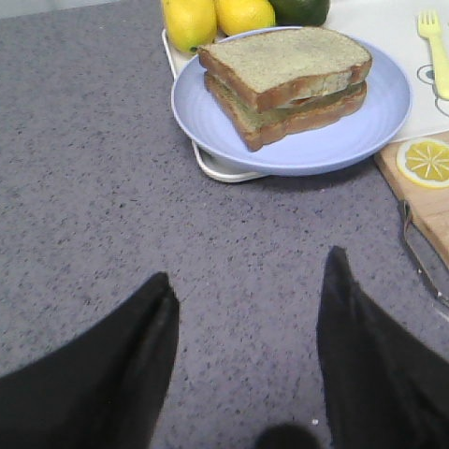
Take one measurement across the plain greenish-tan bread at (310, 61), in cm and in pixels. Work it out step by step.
Physical span ≈ 14.1 cm
Edge pixels: (220, 81), (366, 49)
Span in the image = sqrt((366 - 220)^2 + (81 - 49)^2) = 149 px
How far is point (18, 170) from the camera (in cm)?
42.4
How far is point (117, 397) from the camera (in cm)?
7.7
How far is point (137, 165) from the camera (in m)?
0.427
